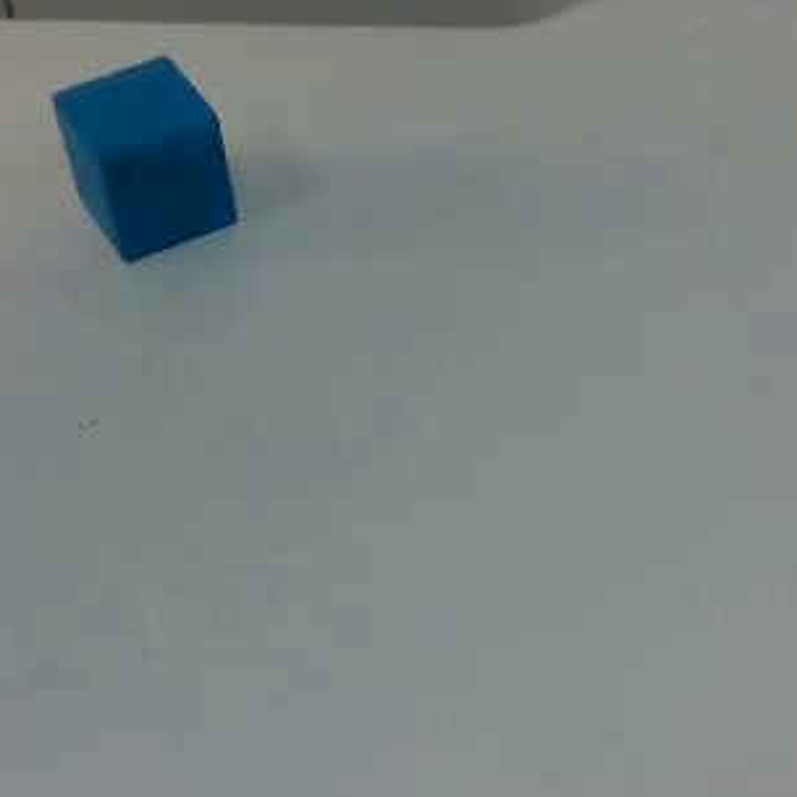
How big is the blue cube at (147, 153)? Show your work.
True size ≈ 6.7 cm
Edge pixels: (118, 71), (178, 241)
Apparent size = √((178 - 118)² + (241 - 71)²) = 180 px
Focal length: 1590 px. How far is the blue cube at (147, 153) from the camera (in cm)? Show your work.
Depth = focal length · true size / apparent size = 1590 · 6.7 / 180 = 59.2 cm
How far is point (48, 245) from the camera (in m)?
0.632
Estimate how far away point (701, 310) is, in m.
0.583
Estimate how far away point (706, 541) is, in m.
0.511
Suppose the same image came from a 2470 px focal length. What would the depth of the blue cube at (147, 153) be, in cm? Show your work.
Depth = focal length · true size / apparent size = 2470 · 6.7 / 180 = 91.9 cm
